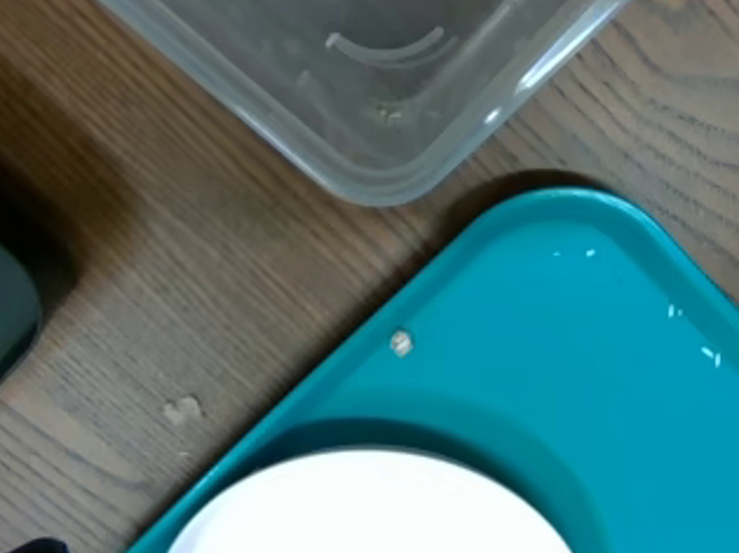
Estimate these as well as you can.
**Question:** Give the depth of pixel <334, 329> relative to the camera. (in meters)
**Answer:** around 0.30 m

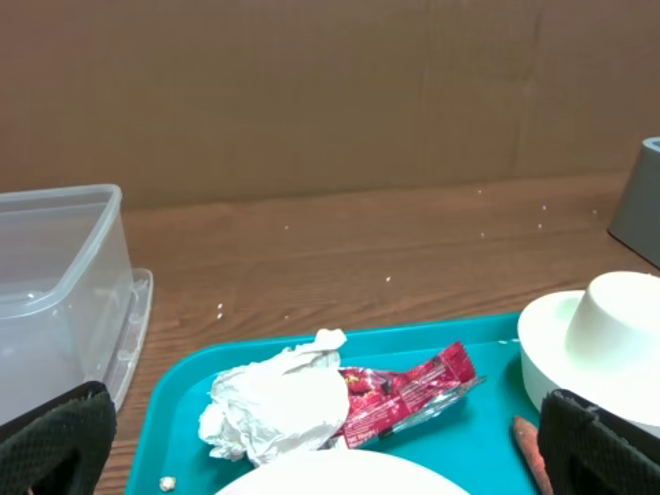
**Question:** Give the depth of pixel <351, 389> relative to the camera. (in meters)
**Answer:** around 0.29 m

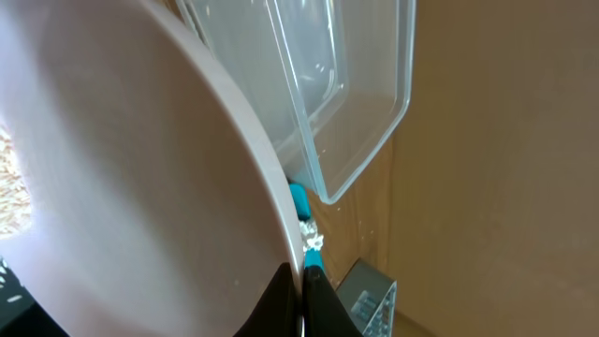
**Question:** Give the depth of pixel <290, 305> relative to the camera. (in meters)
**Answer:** around 0.07 m

